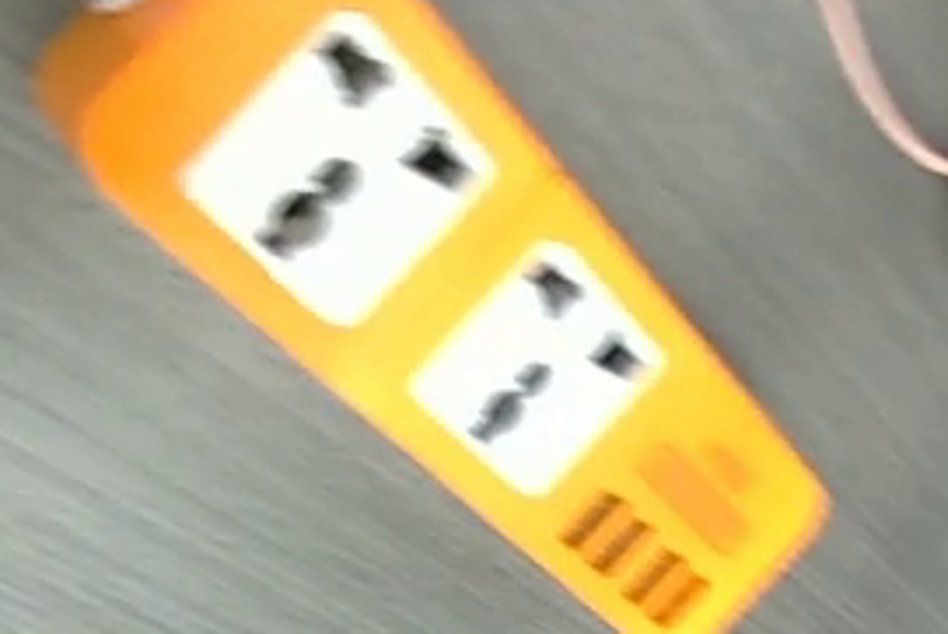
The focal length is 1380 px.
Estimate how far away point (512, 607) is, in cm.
28.9
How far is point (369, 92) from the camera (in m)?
0.186
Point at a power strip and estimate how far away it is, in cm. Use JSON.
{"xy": [278, 106], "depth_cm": 18.1}
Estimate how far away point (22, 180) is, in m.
0.199
